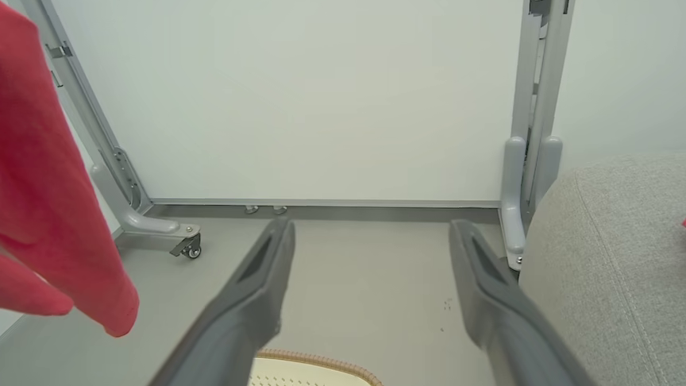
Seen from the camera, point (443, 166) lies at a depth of 33.6 inches.
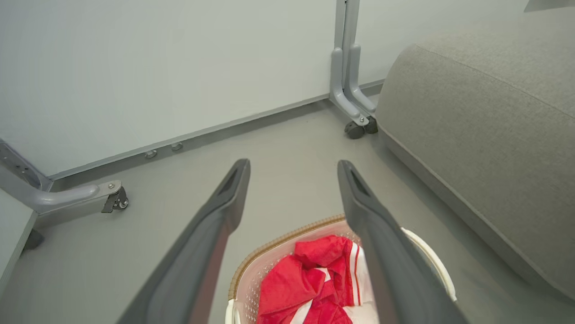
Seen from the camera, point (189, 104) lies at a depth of 25.4 inches.
